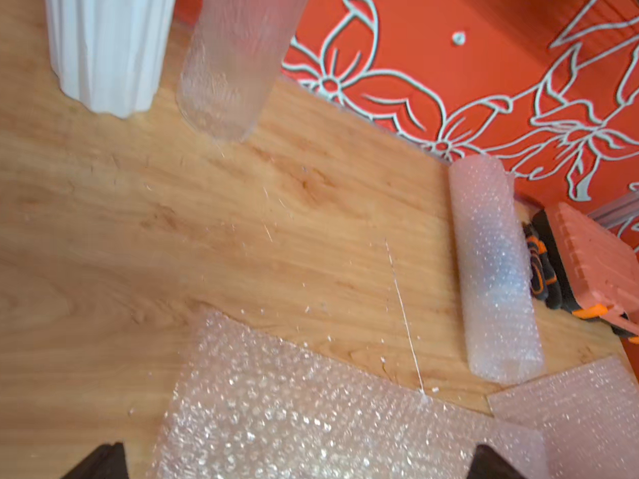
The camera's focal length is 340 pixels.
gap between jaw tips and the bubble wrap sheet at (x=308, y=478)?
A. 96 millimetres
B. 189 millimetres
B
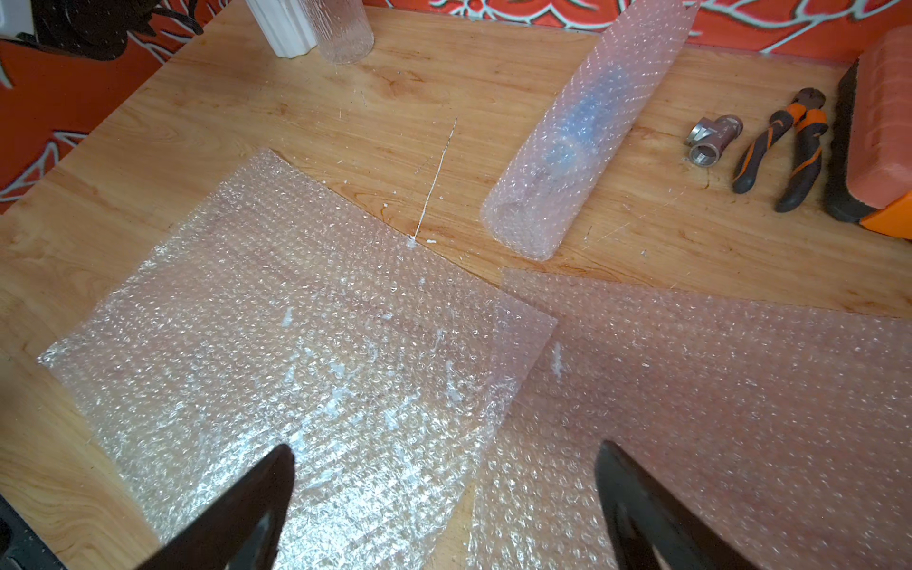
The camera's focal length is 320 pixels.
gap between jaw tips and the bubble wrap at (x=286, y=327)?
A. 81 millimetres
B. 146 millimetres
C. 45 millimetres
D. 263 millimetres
D
